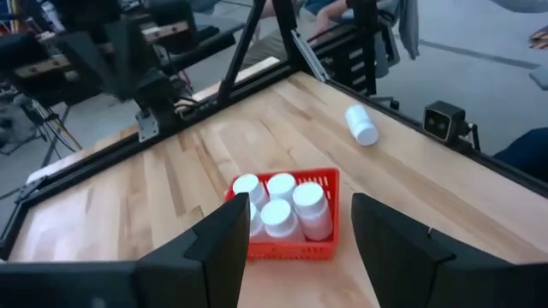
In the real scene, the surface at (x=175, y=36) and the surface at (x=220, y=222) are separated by two hundred ninety-two millimetres, point to point.
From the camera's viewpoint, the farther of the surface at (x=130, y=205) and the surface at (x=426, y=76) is the surface at (x=426, y=76).
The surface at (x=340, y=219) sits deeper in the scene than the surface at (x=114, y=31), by one hundred six millimetres.
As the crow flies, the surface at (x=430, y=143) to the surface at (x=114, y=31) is four hundred thirty millimetres.
